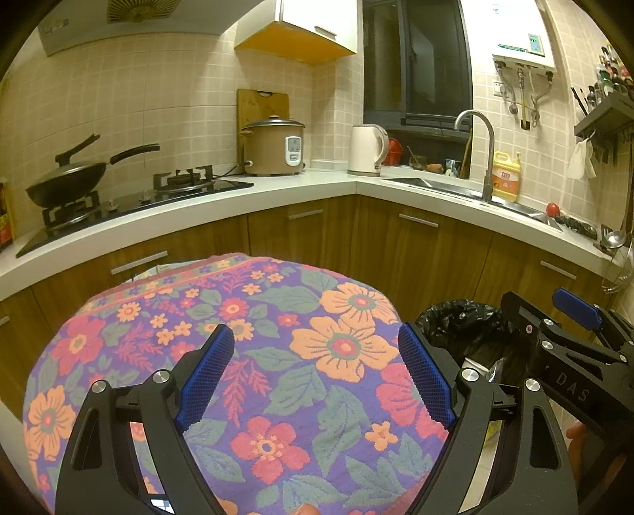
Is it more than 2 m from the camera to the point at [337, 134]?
nope
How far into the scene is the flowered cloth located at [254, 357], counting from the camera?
roughly 0.260 m
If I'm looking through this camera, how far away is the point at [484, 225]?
roughly 0.580 m
